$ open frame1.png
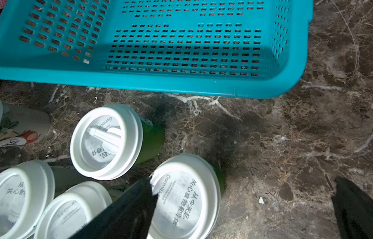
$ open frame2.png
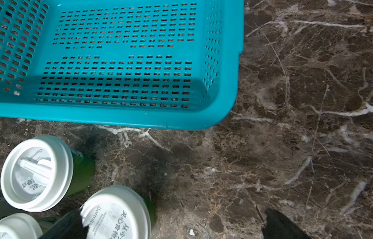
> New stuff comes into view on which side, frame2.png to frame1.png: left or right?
left
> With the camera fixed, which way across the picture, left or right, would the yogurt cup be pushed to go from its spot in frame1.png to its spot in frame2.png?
left
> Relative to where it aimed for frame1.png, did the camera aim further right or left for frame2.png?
right
